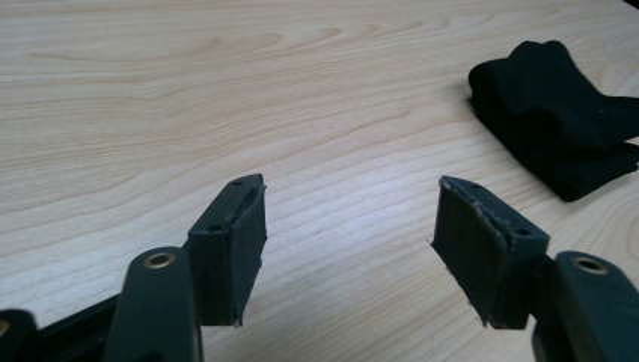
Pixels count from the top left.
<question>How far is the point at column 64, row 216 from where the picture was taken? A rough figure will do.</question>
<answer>That's 0.13 meters.</answer>
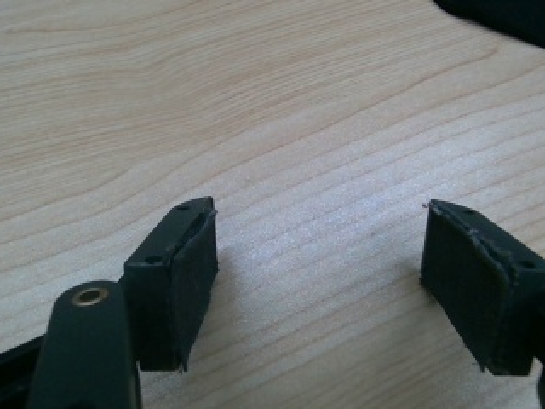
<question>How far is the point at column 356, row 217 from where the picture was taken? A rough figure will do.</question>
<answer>That's 0.12 meters.</answer>
